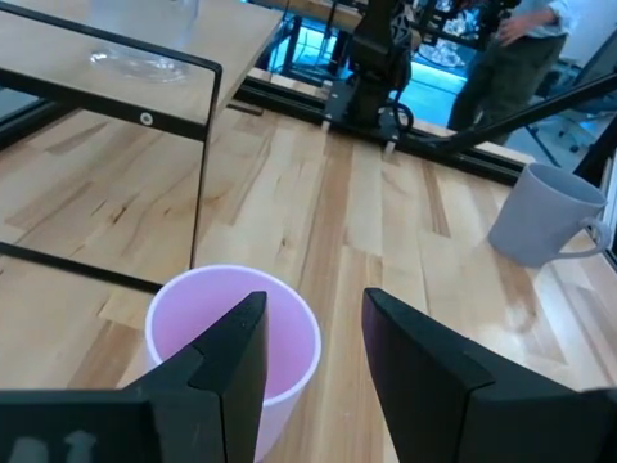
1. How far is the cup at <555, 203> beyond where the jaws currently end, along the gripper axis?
13.1 inches
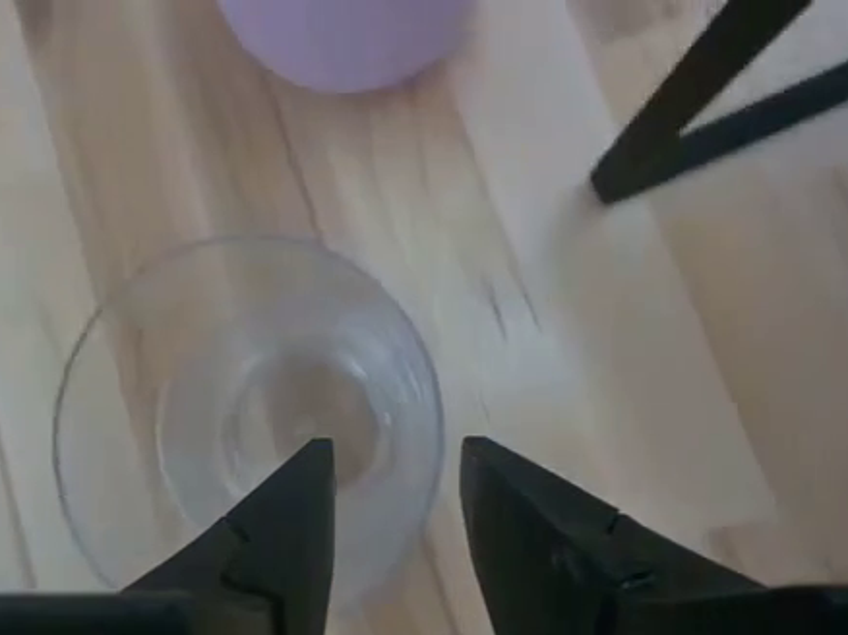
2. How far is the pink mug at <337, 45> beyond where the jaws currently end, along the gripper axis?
5.1 inches
